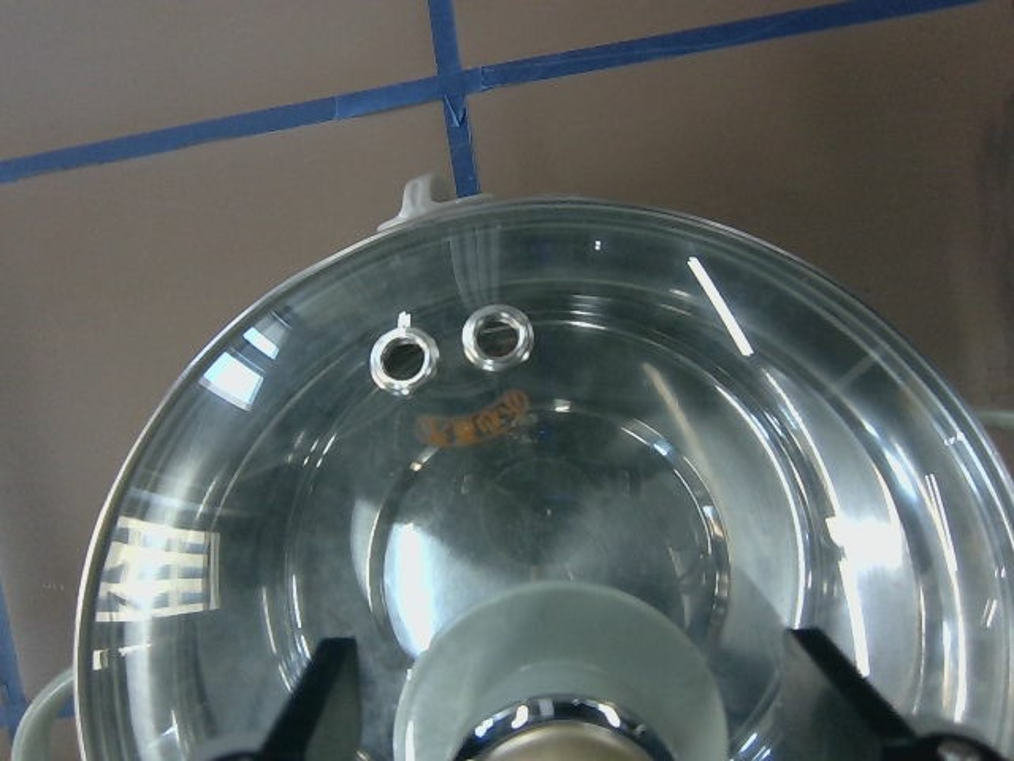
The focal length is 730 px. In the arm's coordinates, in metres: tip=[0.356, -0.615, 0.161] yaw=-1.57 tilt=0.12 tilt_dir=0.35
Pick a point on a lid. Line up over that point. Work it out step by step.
Lid: at (501, 397)
Where the gripper would land: (566, 651)
Gap right in the picture ≈ -0.019 m
Gap up in the picture ≈ 0.055 m
Picture right, in the arm's axes = (cos(yaw), sin(yaw)) = (cos(-1.57), sin(-1.57)) = (0.001, -1.000)
Picture up, in the arm's axes = (-sin(yaw), cos(yaw)) = (1.000, 0.001)
Move = gap right × picture right + gap up × picture up = -0.019 × (0.001, -1.000) + 0.055 × (1.000, 0.001) = (0.055, 0.019) m
Target = tip + move = (0.356, -0.615) + (0.055, 0.019) = (0.411, -0.596) m
Distance to move = √(0.055² + 0.019²) = 0.058 m
Lined up before the move (within 0.02 m)? 0.058 ≥ 0.02, so no
